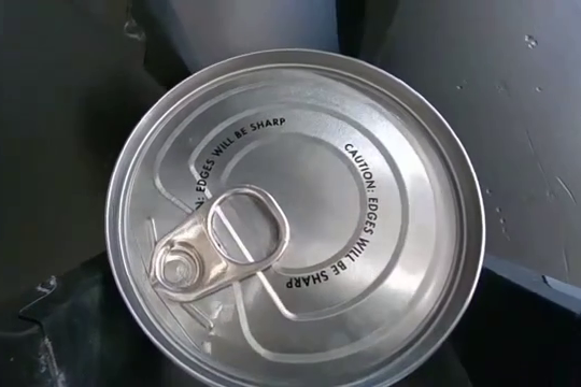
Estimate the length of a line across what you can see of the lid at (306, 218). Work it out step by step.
Physical size ~ 8.9 cm
Endpoints: (107, 218), (482, 218)
Size in pixels = 482 - 107 = 375 px
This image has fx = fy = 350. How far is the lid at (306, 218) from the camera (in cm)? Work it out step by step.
Distance = focal length * physical size / size in pixels = 350 * 8.9 / 375 = 8.3 cm
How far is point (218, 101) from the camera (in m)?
0.09
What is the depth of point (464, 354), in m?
0.09
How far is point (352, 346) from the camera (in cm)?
7.7
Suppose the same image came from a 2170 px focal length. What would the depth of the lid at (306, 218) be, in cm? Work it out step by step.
Distance = focal length * physical size / size in pixels = 2170 * 8.9 / 375 = 51.5 cm
